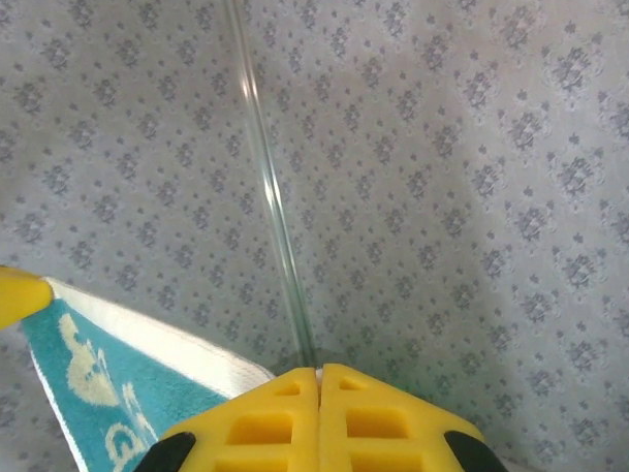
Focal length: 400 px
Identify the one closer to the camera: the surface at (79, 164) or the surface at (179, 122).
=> surface at (79, 164)
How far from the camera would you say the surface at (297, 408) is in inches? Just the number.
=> 2.8
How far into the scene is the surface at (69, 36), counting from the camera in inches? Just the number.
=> 25.8
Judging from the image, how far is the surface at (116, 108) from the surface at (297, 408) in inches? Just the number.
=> 30.3
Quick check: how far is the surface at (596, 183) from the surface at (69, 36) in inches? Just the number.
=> 32.0
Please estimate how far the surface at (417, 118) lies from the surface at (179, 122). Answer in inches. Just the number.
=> 18.0
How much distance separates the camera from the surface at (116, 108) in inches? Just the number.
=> 27.9
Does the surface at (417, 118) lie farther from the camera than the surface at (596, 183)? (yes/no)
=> yes
